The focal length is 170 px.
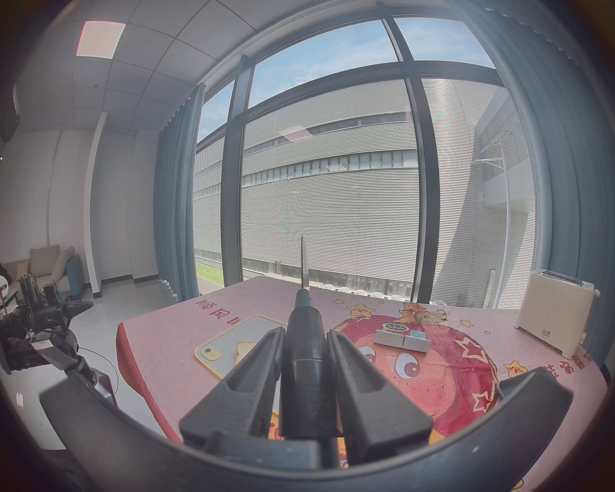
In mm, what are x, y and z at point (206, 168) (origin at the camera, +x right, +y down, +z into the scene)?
(-1144, -894, 1631)

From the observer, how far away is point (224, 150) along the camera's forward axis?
1.256 m

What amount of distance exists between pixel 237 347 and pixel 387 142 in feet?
3.654

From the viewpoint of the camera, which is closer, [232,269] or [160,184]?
[232,269]

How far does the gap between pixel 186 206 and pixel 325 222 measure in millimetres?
1538

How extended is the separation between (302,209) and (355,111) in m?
0.740

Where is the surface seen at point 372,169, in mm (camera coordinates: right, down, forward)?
(378, -444, 867)

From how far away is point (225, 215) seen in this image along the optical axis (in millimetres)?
1328

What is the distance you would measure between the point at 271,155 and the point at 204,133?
1.202 meters

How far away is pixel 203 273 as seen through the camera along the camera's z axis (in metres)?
1.917

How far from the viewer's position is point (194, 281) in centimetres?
167.3

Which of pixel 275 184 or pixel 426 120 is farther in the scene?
pixel 275 184

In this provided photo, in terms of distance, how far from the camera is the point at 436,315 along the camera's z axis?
38.5 centimetres

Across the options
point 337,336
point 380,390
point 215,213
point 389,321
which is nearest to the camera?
point 380,390

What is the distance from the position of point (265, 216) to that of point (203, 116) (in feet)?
5.686

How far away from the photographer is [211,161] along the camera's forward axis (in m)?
1.561

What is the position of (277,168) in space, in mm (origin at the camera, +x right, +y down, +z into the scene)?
(-215, -590, 1185)

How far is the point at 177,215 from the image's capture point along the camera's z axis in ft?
5.131

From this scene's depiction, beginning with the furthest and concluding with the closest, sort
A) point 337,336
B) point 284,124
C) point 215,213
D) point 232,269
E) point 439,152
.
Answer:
point 215,213 → point 232,269 → point 284,124 → point 439,152 → point 337,336

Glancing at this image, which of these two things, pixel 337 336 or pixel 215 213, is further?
pixel 215 213

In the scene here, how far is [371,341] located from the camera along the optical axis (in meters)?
0.320

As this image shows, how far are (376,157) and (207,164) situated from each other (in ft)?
5.732

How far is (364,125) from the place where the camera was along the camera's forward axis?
0.838m
